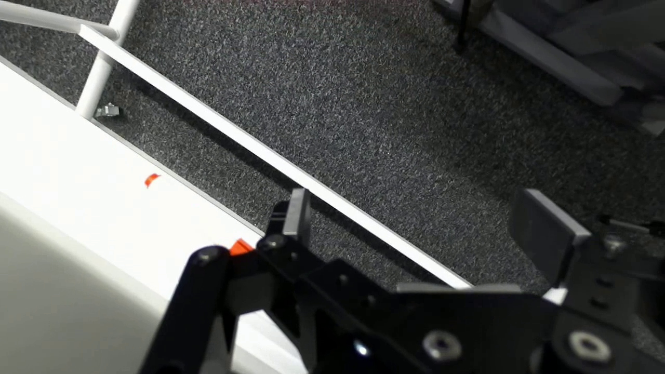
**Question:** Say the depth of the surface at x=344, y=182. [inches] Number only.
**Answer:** 38.6

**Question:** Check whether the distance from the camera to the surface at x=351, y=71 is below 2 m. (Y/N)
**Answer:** Y

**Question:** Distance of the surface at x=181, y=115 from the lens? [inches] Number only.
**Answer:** 39.0

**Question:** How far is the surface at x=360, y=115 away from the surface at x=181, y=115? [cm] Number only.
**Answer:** 49.7

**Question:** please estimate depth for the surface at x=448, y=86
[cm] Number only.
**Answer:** 87.9

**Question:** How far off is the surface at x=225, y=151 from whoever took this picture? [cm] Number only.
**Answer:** 100.3

